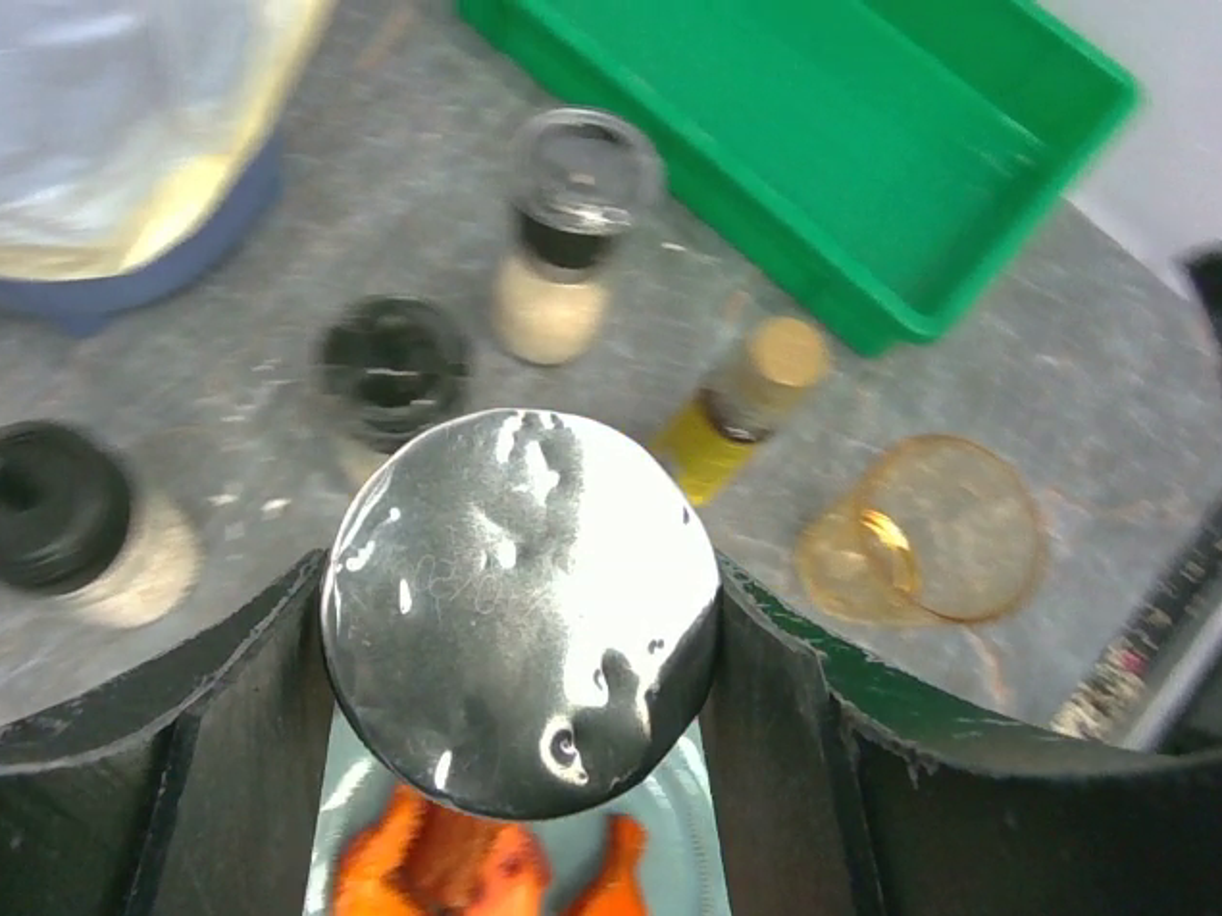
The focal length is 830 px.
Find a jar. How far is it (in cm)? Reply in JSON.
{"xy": [520, 578], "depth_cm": 12.2}
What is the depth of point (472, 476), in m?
0.127
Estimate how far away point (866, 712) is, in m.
0.077
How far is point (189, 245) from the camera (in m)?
0.393
